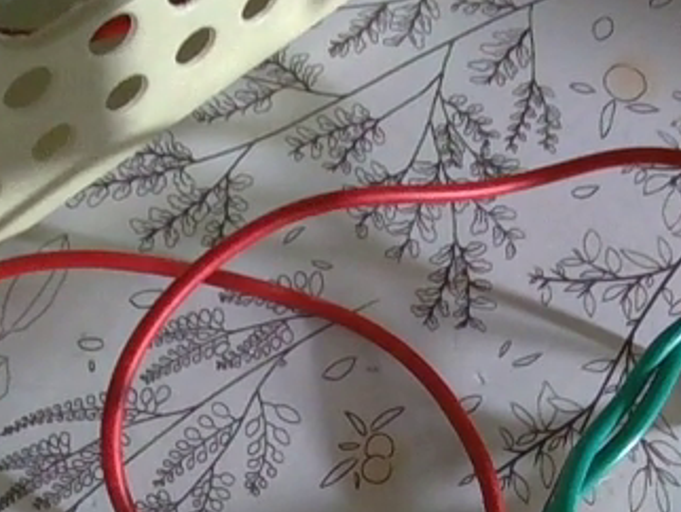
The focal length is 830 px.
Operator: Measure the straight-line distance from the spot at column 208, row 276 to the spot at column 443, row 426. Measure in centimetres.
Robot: 5.0 centimetres
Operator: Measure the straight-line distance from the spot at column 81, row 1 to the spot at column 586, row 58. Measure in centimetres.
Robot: 10.9 centimetres
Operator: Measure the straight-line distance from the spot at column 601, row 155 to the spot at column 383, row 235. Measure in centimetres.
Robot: 4.7 centimetres
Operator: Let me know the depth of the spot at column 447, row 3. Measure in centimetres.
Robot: 18.0 centimetres
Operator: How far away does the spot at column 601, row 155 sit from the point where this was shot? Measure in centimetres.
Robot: 16.6 centimetres
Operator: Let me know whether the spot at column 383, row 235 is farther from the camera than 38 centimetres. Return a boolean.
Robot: False
